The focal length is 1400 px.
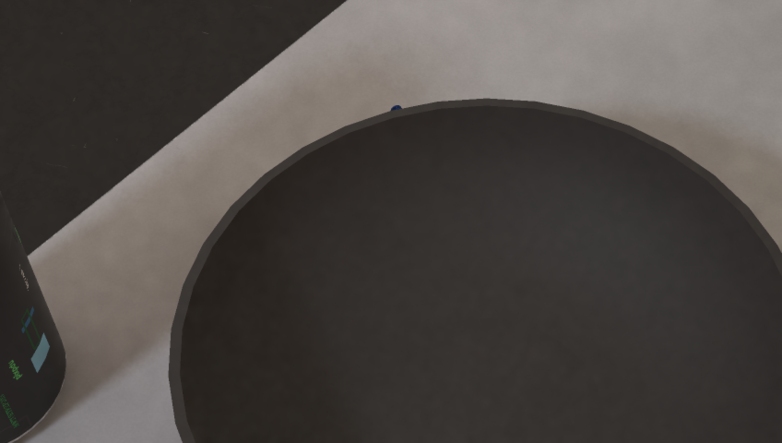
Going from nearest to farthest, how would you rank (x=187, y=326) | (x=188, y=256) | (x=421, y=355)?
(x=187, y=326)
(x=421, y=355)
(x=188, y=256)

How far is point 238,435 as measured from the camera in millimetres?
377

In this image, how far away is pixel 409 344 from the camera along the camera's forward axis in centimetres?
41.5

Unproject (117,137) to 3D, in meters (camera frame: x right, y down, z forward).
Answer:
(-0.288, -0.089, 1.472)

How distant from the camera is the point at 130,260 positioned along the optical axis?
0.445m

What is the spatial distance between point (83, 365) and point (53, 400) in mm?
18

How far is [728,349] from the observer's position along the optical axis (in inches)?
15.30

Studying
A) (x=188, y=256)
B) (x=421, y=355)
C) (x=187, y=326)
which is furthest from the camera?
(x=188, y=256)

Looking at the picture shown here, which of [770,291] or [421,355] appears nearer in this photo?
[770,291]

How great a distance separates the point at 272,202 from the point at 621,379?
113 mm

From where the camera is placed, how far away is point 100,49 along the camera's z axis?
1.556 metres

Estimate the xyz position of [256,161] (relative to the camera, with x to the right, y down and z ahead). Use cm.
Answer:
(-4.5, -2.0, 46.8)

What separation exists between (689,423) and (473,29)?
179 mm

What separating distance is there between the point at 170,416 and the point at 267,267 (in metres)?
0.052

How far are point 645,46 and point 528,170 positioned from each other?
96 millimetres

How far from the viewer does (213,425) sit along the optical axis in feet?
1.215

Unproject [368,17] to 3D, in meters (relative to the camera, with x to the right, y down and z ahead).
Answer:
(-0.008, -0.074, 0.509)

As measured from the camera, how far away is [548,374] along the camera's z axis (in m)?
0.406

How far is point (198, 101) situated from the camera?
1499 millimetres

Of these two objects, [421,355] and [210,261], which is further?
[421,355]

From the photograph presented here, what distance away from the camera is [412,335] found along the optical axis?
417mm

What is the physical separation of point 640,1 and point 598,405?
17.4 cm

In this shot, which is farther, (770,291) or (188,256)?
(188,256)
